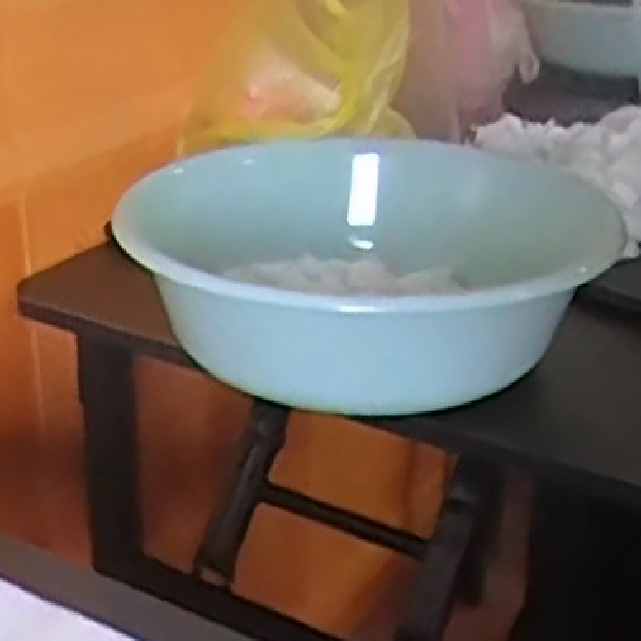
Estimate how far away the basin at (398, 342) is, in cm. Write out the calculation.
Opposite edges: (110, 229), (625, 229)
Real size: about 32.0 cm
Size in the image = 625 - 110 = 515 px
Focal length: about 1170 px
Distance from the camera = focal length * real size / size in the image = 1170 * 32.0 / 515 = 72.7 cm
